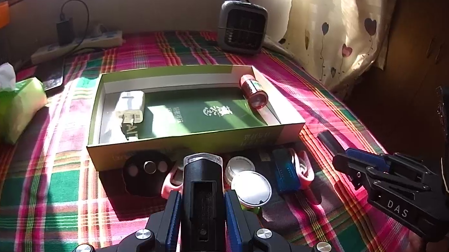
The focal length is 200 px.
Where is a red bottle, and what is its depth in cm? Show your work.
Pixel: (253, 91)
Endpoints: (244, 96), (262, 86)
Apparent size = sqrt((262 - 244)**2 + (96 - 86)**2) = 21 px
Actual size ~ 2.9 cm
Depth = focal length * actual size / apparent size = 200 * 2.9 / 21 = 27.6 cm
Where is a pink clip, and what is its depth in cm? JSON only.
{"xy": [168, 183], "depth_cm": 15.8}
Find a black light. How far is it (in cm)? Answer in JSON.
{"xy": [202, 203], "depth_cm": 10.9}
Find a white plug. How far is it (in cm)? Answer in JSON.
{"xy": [131, 106], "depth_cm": 21.8}
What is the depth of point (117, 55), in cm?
36.9
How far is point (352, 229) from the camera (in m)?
0.157
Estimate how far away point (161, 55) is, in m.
0.385
